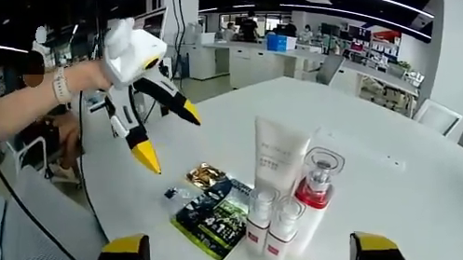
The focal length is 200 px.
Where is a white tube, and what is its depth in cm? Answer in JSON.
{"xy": [282, 146], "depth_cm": 19.3}
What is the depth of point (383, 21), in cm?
368.5
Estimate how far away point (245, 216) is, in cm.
30.9
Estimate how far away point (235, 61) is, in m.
2.966
